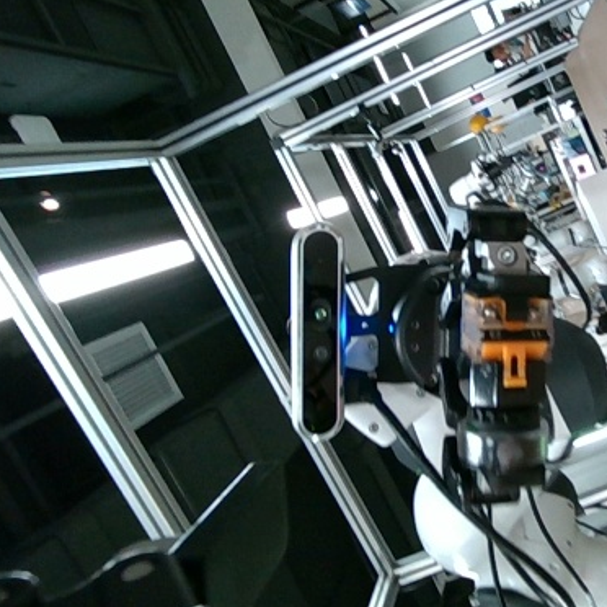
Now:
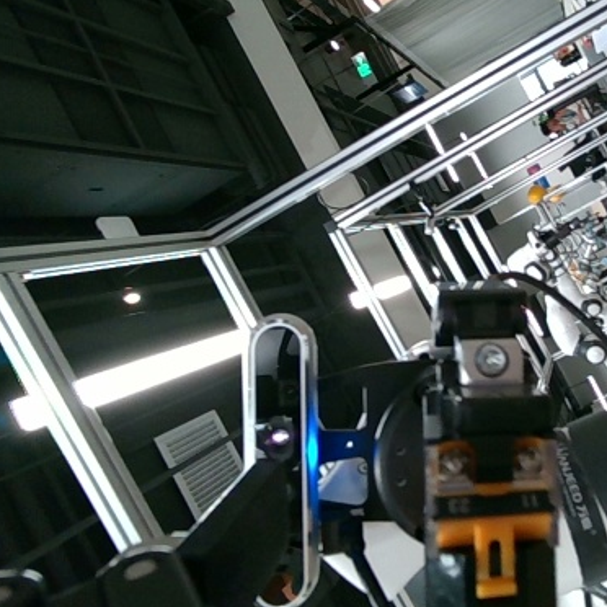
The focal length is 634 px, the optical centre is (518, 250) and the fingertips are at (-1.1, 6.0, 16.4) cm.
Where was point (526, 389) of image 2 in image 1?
[533, 271]
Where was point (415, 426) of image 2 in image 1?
[428, 308]
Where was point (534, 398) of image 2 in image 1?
[539, 277]
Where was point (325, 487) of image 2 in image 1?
[351, 354]
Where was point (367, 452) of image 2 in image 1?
[381, 330]
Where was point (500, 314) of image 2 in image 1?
[508, 226]
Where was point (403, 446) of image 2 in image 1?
[418, 322]
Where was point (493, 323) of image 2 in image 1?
[504, 232]
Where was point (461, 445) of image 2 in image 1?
[496, 300]
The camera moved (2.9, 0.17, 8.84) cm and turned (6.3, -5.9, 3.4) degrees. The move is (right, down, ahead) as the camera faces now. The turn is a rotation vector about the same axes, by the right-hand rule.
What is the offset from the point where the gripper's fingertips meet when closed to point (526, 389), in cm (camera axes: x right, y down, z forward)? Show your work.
In image 1: (533, 271)
Lens distortion: small
With the camera's turn undone = (533, 271) rotated by (-6.3, 5.9, -3.4) degrees = (603, 339)
Parallax in x = 603 − 526 = 77 px
Pixels from centre = 603 − 518 = 85 px
Depth = (focal length × move right − pixels from centre × move ahead) ÷ parallax = (634 × 2.9 − 85 × 8.84) ÷ 77 = (1838.6 − 751.4) ÷ 77 = 1087.2 ÷ 77 = 14.1 cm
Right of the camera = (x − centre x) × depth ÷ focal length = (526 − 518) × 14.1 ÷ 634 = 0.2 cm
Down from the camera = (y − centre y) × depth ÷ focal length = (389 − 250) × 14.1 ÷ 634 = 3.1 cm
Offset = (right, down, depth) − fingertips = (0.2, 3.1, 14.1) − (-1.1, 6.0, 16.4) = (1.3, -2.9, -2.3) cm
Would the fingertips close on that exact spot? no
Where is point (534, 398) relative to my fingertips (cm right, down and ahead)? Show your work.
In image 1: (539, 277)
Lens distortion: small
With the camera's turn undone = (539, 277) rotated by (-6.3, 5.9, -3.4) degrees = (609, 345)
Parallax in x = 609 − 534 = 75 px
Pixels from centre = 609 − 518 = 91 px
Depth = (focal length × move right − pixels from centre × move ahead) ÷ parallax = (634 × 2.9 − 91 × 8.84) ÷ 75 = (1838.6 − 804.44) ÷ 75 = 1034.16 ÷ 75 = 13.8 cm
Right of the camera = (x − centre x) × depth ÷ focal length = (534 − 518) × 13.8 ÷ 634 = 0.3 cm
Down from the camera = (y − centre y) × depth ÷ focal length = (398 − 250) × 13.8 ÷ 634 = 3.2 cm
Offset = (right, down, depth) − fingertips = (0.3, 3.2, 13.8) − (-1.1, 6.0, 16.4) = (1.4, -2.8, -2.6) cm
Would the fingertips close on that exact spot? no
